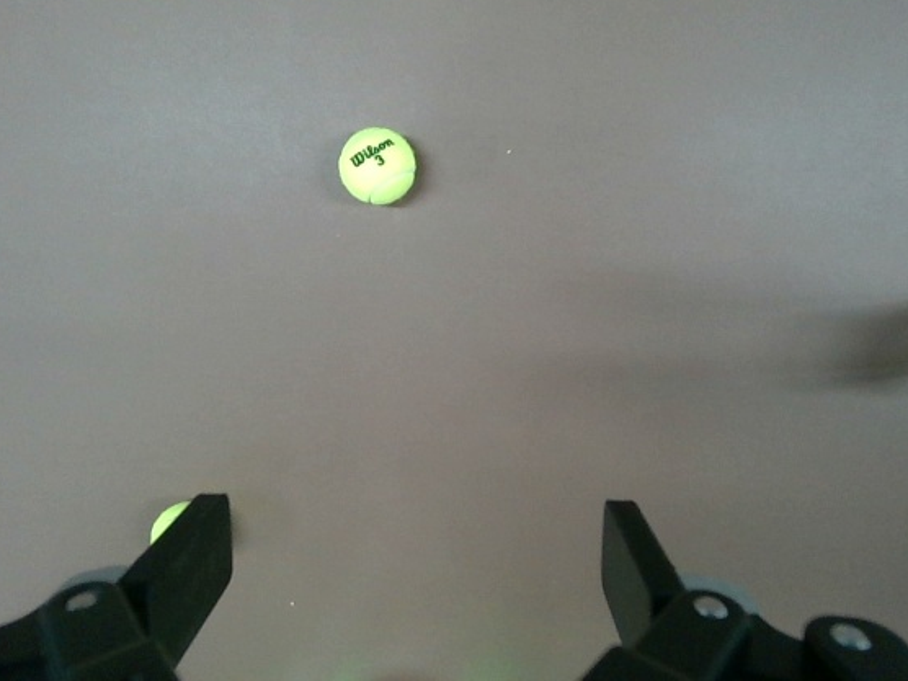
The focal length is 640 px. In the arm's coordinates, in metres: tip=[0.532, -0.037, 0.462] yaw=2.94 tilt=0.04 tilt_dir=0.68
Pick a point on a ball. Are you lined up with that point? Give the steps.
Ball: at (378, 159)
Where the gripper would land: (459, 302)
Offset right in the picture: about -0.067 m
Offset up in the picture: about 0.136 m
Picture right, in the arm's axes = (cos(yaw), sin(yaw)) = (cos(2.94), sin(2.94)) = (-0.980, 0.200)
Picture up, in the arm's axes = (-sin(yaw), cos(yaw)) = (-0.200, -0.980)
Move = offset right * picture right + offset up * picture up = -0.067 * (-0.980, 0.200) + 0.136 * (-0.200, -0.980) = (0.038, -0.147) m
Target = tip + move = (0.532, -0.037) + (0.038, -0.147) = (0.570, -0.184) m
Distance to move = sqrt(0.038^2 + (-0.147)^2) = 0.152 m
Lined up (within 0.02 m)? 0.152 >= 0.02, so no
